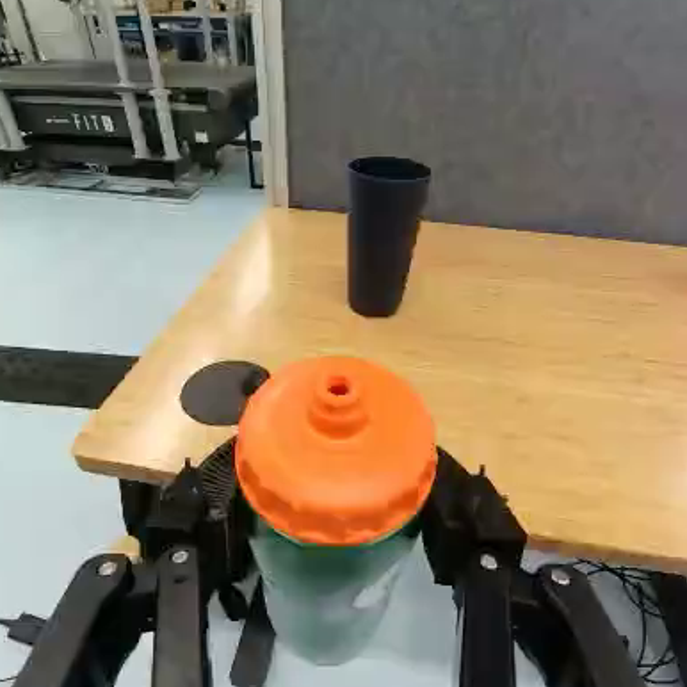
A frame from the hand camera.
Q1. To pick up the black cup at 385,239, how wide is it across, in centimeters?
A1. 7.5 cm.

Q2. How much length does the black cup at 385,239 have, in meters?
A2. 0.181 m.

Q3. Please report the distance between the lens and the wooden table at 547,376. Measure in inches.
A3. 18.4 in.

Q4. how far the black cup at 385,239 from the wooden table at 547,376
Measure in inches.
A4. 9.2 in.

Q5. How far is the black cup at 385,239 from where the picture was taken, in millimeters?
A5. 465 mm.

